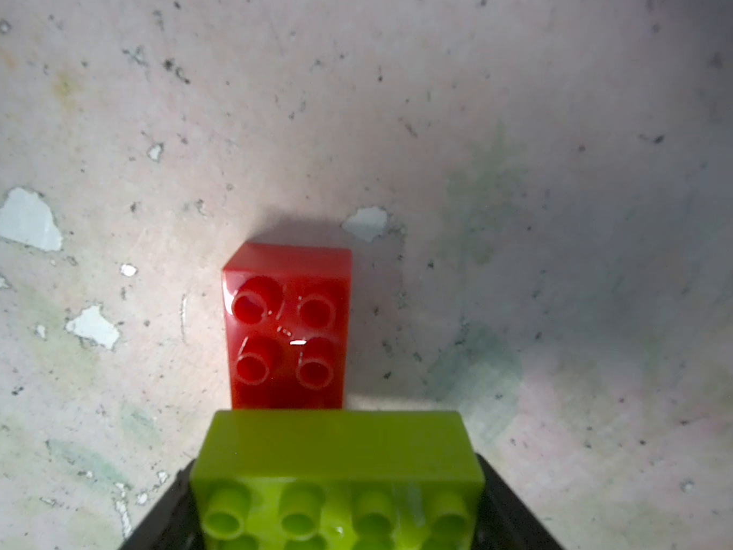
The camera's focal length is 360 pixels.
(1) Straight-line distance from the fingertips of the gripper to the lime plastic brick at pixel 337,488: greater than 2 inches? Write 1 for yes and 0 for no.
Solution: 0
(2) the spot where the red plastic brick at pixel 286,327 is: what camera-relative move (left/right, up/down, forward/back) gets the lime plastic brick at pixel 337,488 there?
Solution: left: 0.4 inches, then up: 1.0 inches, then forward: 0.6 inches
